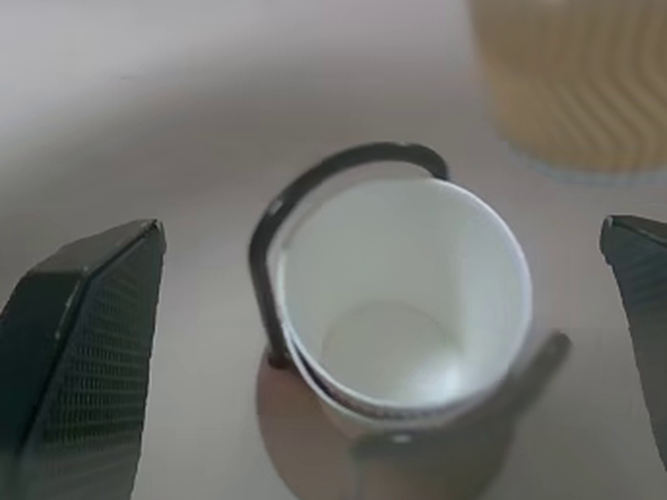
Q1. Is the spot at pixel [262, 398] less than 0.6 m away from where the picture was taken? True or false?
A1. true

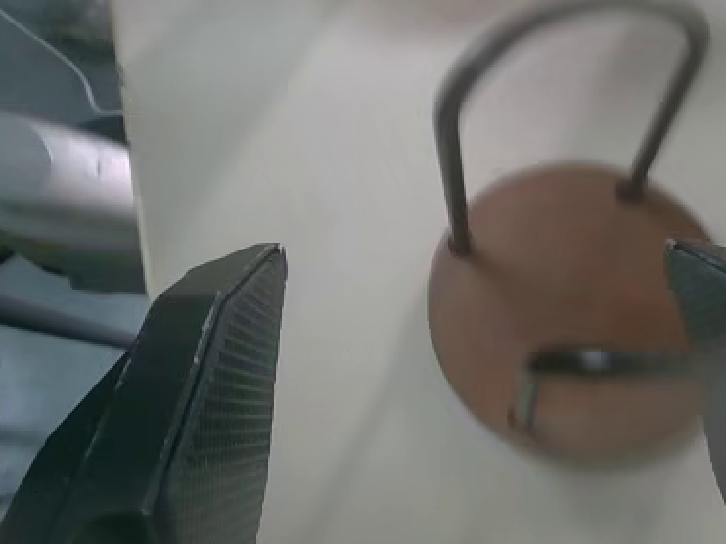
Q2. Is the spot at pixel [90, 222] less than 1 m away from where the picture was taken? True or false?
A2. true

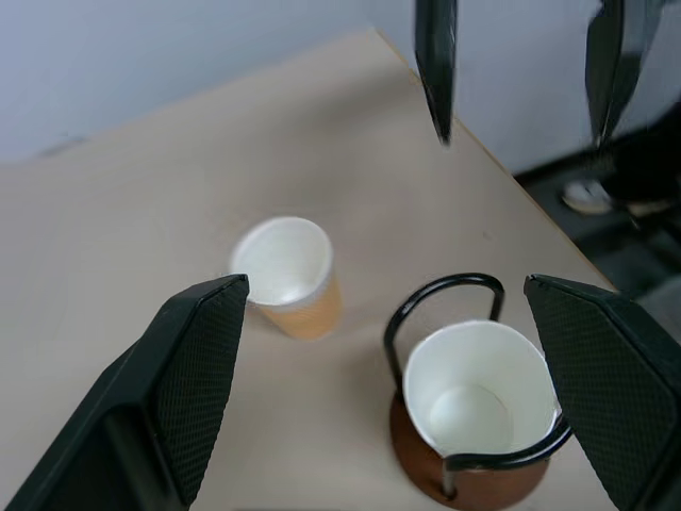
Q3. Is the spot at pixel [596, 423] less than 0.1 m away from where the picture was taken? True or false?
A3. true

